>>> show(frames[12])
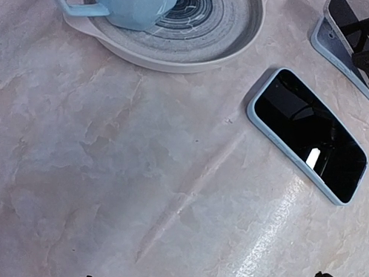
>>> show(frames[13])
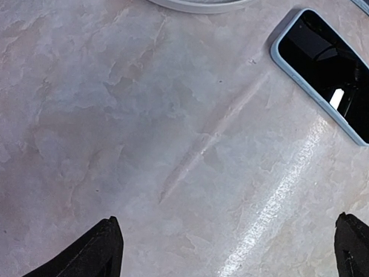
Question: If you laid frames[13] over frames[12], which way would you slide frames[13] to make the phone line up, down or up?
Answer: down

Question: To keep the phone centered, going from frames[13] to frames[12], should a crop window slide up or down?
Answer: down

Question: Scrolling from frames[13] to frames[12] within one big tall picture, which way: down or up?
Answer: up

